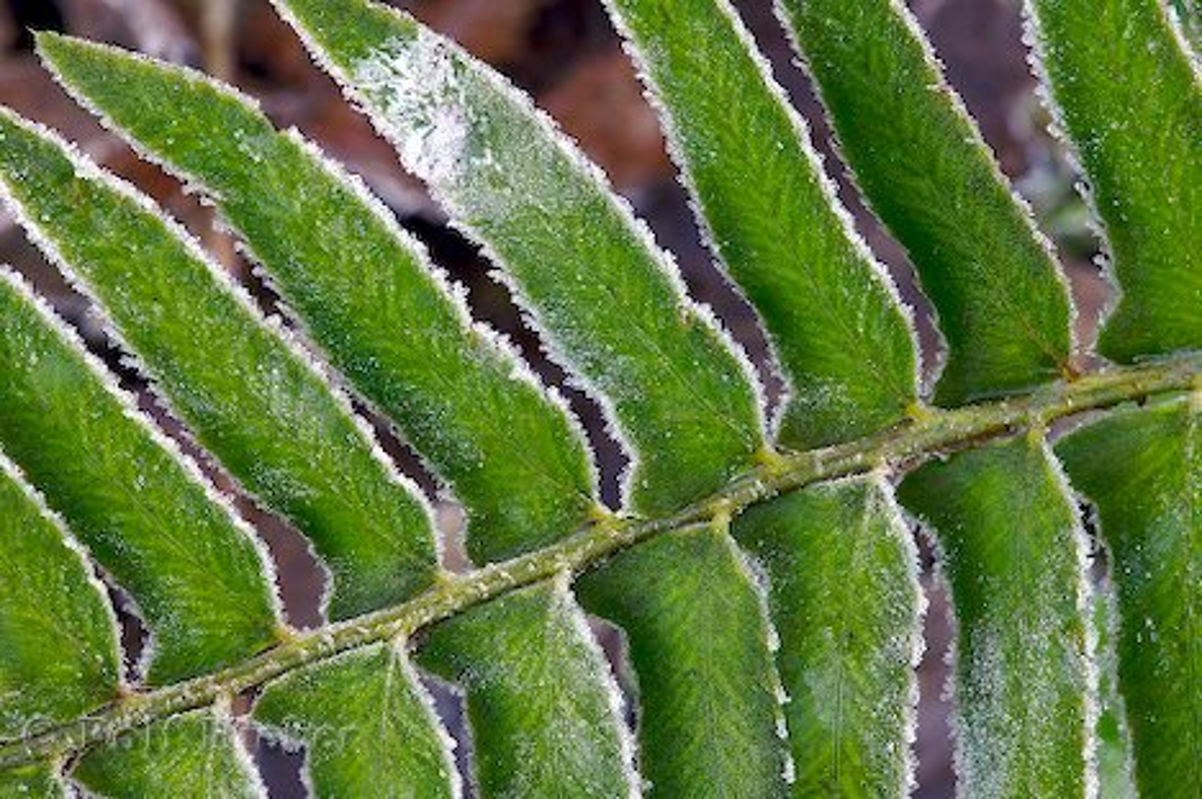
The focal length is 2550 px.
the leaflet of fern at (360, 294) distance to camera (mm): 189
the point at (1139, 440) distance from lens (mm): 195
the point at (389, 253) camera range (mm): 189
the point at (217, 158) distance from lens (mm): 188
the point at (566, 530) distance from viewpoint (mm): 194
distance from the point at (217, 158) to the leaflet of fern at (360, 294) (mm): 15
